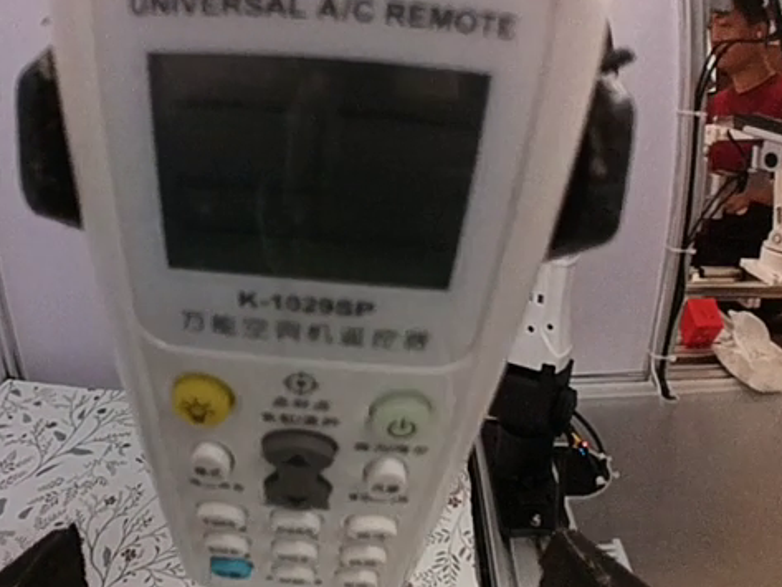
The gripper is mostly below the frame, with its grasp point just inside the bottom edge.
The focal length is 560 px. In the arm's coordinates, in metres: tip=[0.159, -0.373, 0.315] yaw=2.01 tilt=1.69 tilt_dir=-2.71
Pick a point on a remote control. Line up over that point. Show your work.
Remote control: at (326, 91)
Where the gripper would land: (314, 566)
Offset right in the image ≈ 0.004 m
Offset up in the image ≈ -0.025 m (measured parallel to the ground, though from here the point appears above the landing spot)
Image right, in the arm's axes = (cos(yaw), sin(yaw)) = (cos(2.01), sin(2.01)) = (-0.425, 0.905)
Image up, in the arm's axes = (-sin(yaw), cos(yaw)) = (-0.905, -0.425)
Move = offset right × image right + offset up × image up = 0.004 × (-0.425, 0.905) + (-0.025) × (-0.905, -0.425) = (0.021, 0.014) m
Target = tip + move = (0.159, -0.373) + (0.021, 0.014) = (0.180, -0.359) m
Length of the move = √(0.021² + 0.014²) = 0.025 m
Lined up before moving (within 0.02 m)? 0.025 ≥ 0.02, so no
